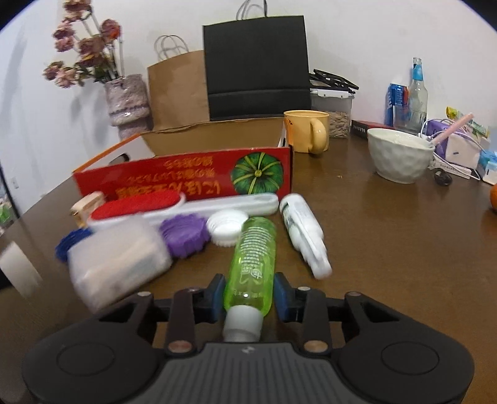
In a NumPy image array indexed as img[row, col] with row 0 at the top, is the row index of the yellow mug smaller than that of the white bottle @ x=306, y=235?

yes

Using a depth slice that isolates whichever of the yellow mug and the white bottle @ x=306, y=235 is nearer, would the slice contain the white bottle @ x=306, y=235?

yes

